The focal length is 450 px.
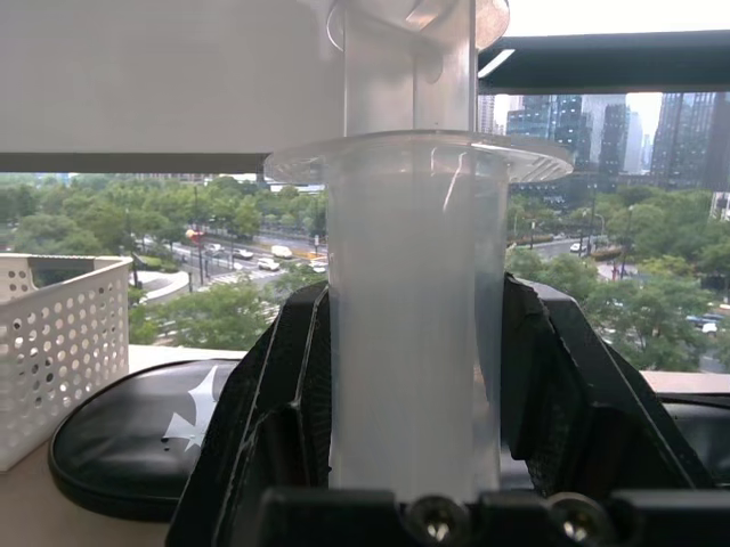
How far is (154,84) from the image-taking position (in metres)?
0.430

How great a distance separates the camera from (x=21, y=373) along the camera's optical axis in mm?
293

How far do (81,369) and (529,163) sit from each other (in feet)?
1.222

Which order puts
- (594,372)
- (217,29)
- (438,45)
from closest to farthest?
(594,372) < (438,45) < (217,29)

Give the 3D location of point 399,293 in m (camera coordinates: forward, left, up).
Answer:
(0.080, -0.007, -0.004)

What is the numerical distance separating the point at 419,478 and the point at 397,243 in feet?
0.144

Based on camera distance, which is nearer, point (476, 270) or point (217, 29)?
point (476, 270)

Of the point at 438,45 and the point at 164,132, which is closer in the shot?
the point at 438,45

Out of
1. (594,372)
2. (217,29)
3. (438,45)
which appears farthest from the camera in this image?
(217,29)

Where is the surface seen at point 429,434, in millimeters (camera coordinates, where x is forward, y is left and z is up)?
(82, -13, -30)

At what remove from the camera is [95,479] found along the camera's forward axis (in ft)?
0.932

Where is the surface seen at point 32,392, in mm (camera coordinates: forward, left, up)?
(303, 220, -82)

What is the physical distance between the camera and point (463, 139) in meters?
0.075

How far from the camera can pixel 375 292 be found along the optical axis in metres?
0.082

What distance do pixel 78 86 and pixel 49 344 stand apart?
10.32 inches

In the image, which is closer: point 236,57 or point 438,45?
point 438,45

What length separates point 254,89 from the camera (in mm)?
429

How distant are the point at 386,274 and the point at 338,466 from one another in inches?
1.60

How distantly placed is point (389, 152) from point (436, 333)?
33 mm

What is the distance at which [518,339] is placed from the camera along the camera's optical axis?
0.253 ft

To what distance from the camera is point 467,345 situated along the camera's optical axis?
8.1 cm

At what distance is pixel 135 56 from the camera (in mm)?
426
